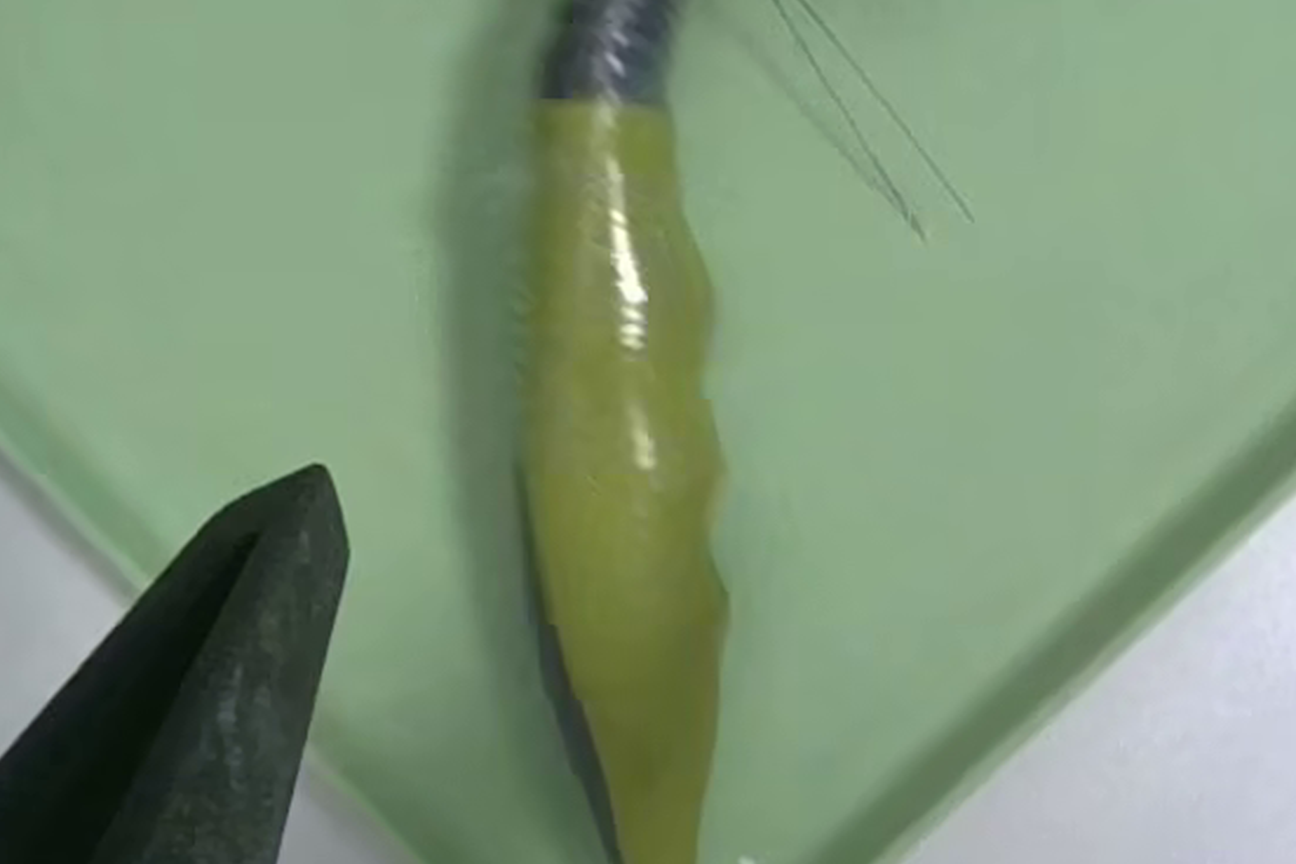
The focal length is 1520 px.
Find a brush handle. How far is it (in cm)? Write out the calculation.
Position in the image: (616, 430)
Edges: (527, 508), (715, 502)
Span in pixels = √((715 - 527)² + (508 - 502)²) = 188 px
Physical span ≈ 2.7 cm
Distance from the camera = focal length × physical span / span in pixels = 1520 × 2.7 / 188 = 21.8 cm
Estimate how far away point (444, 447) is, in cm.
23.5
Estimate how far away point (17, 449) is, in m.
0.225
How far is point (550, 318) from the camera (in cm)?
20.6
